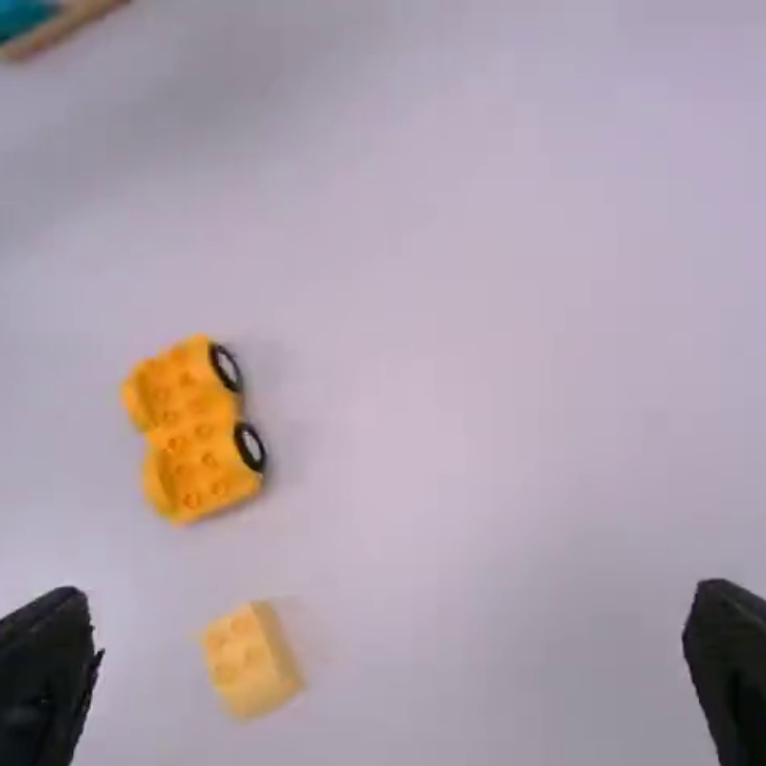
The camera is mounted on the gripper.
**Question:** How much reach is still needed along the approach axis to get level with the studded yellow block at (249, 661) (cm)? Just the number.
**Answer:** 13.5

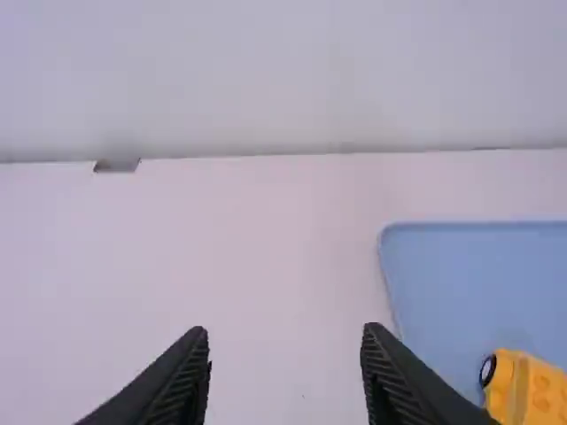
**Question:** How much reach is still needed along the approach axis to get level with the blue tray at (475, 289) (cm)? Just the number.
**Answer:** 22.7

